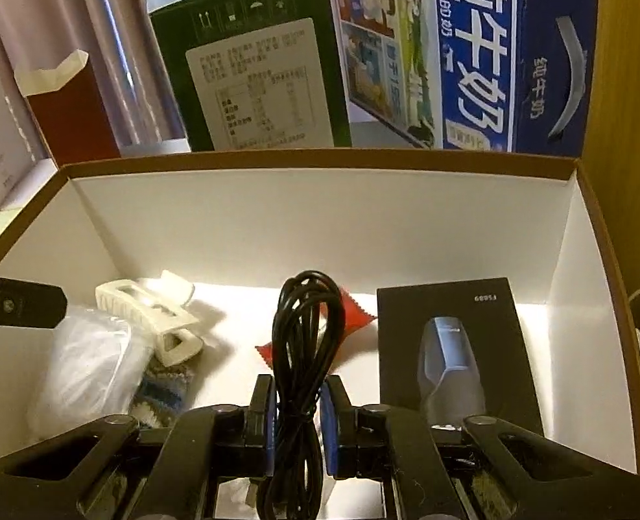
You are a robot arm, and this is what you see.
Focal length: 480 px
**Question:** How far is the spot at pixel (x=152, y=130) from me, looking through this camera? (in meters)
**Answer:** ~1.376 meters

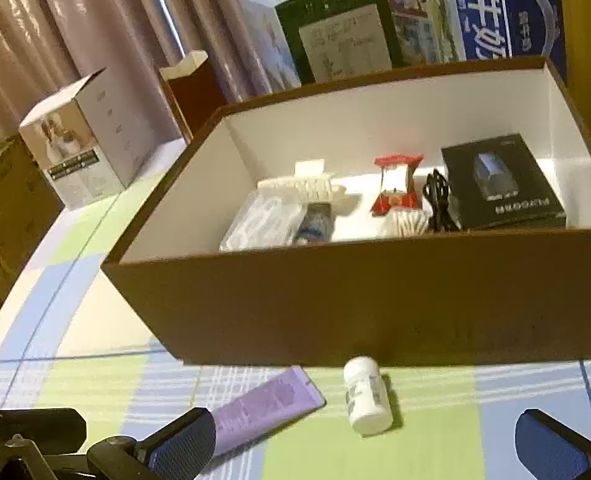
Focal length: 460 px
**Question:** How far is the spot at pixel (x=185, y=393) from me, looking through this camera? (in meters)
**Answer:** ~0.365 meters

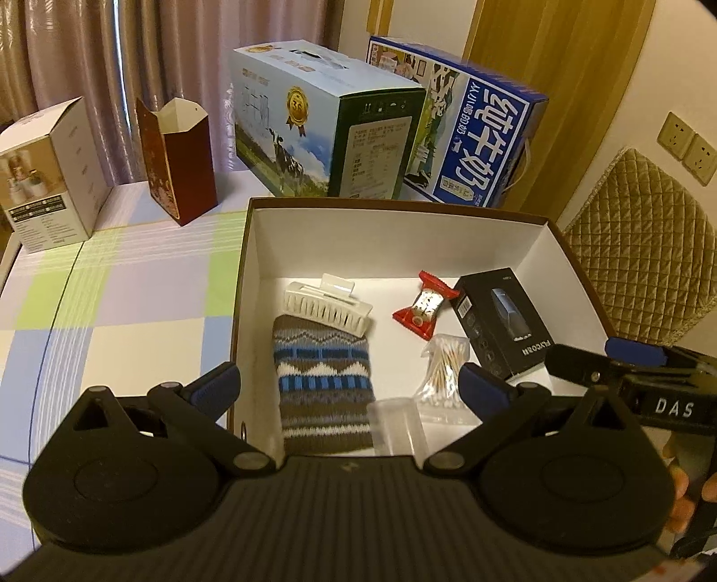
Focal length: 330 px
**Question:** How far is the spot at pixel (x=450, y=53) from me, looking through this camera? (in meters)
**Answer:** ~0.426 meters

